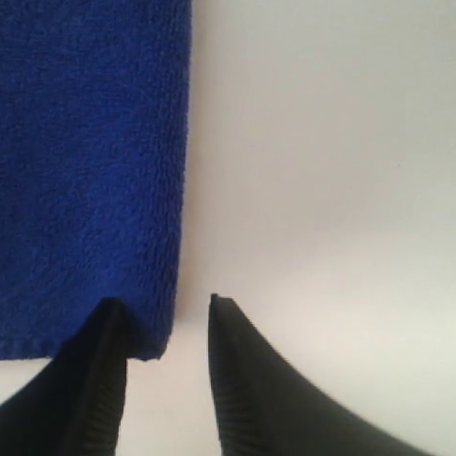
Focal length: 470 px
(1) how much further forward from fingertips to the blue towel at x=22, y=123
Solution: 1.4 centimetres
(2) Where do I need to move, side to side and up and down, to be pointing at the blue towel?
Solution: left 3.6 centimetres; up 5.1 centimetres
